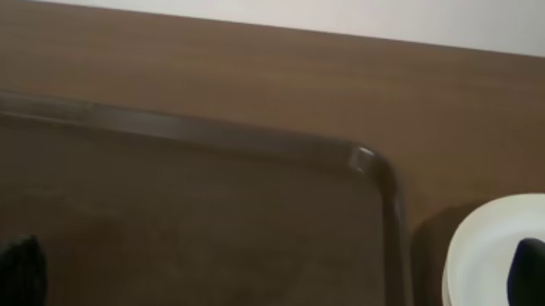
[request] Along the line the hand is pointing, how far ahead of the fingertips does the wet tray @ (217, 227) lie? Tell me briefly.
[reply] Something like 18.3 cm.
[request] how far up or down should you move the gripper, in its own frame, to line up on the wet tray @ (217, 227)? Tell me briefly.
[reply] Shift 15.2 cm down.
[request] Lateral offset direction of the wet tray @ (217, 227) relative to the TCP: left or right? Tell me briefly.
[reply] Pretty sure it's left.
